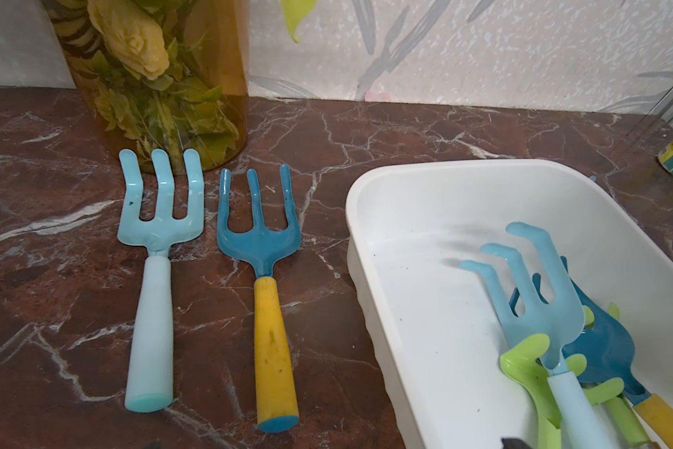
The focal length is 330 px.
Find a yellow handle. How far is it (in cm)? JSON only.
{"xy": [277, 409], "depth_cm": 19.6}
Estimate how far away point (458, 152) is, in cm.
42.5
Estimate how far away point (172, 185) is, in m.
0.30
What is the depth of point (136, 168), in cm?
29.1
